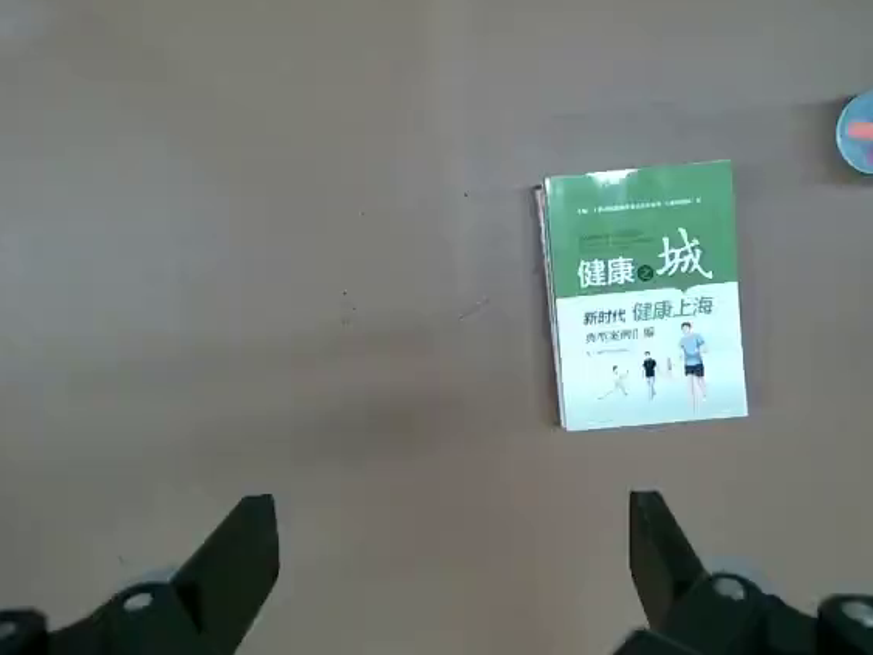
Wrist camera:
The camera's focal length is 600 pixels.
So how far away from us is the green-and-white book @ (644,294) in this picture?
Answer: About 558 millimeters.
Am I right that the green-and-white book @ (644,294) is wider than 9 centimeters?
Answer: Yes.
